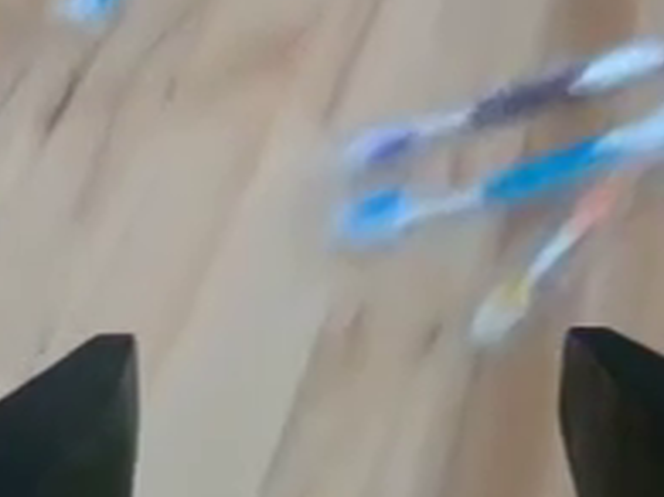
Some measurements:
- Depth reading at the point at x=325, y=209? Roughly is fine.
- 416 millimetres.
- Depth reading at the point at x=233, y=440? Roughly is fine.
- 357 millimetres.
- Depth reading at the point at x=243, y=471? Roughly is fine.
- 352 millimetres.
